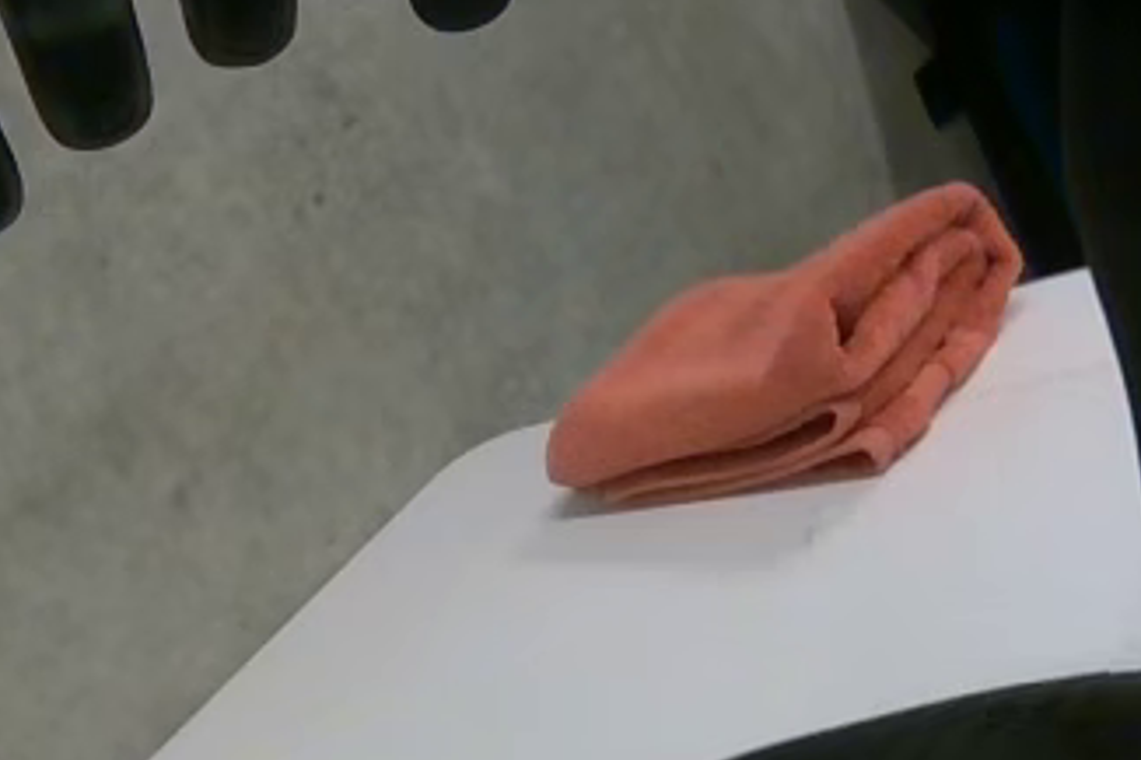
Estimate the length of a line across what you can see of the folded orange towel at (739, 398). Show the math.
Actual size ≈ 25.8 cm
Edges: (550, 478), (1012, 285)
Apparent size = sqrt((1012 - 550)^2 + (478 - 285)^2) = 501 px
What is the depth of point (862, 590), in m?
0.550
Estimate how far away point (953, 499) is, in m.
0.577
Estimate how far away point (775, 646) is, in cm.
54.6
